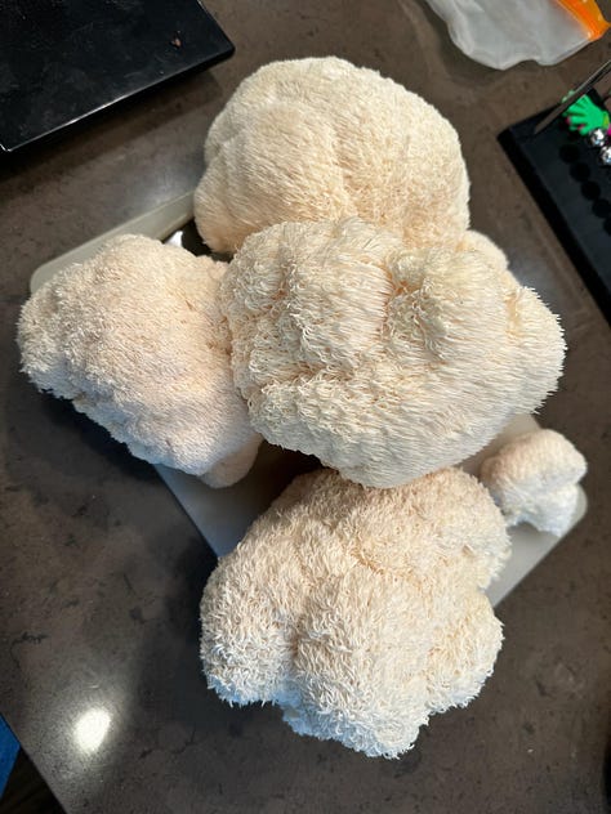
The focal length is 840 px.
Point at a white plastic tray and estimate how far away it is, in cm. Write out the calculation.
Location: (273, 460)
Edge pixels: (38, 271), (505, 595)
Size in pixels = √((505 − 38)² + (595 − 271)²) = 568 px
Real size ≈ 36.4 cm
Depth = focal length × real size / size in pixels = 840 × 36.4 / 568 = 53.8 cm
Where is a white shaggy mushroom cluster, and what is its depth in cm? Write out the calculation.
Location: (383, 347)
Edge pixels: (226, 313), (556, 380)
Size in pixels = √((556 − 226)² + (380 − 313)²) = 337 px
Real size ≈ 15.0 cm
Depth = focal length × real size / size in pixels = 840 × 15.0 / 337 = 37.4 cm
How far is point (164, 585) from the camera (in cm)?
54.3
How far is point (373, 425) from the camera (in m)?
0.37
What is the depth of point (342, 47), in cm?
65.5
